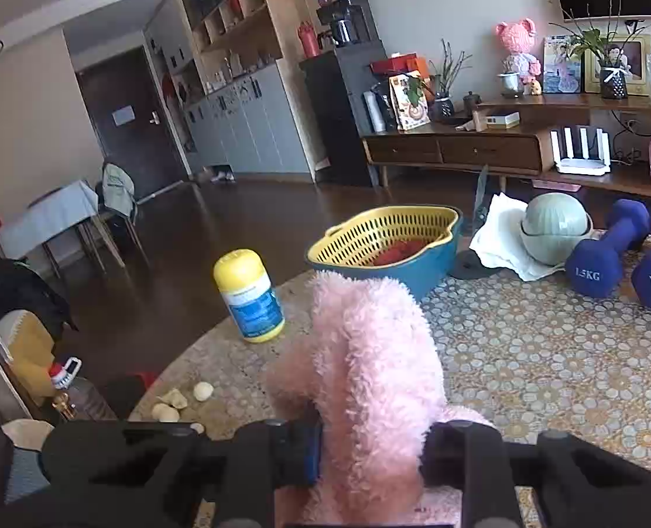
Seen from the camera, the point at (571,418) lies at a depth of 0.29m.
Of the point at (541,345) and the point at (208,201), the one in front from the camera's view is the point at (541,345).
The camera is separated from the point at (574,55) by 1.55m.
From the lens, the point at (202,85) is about 4.25m away.
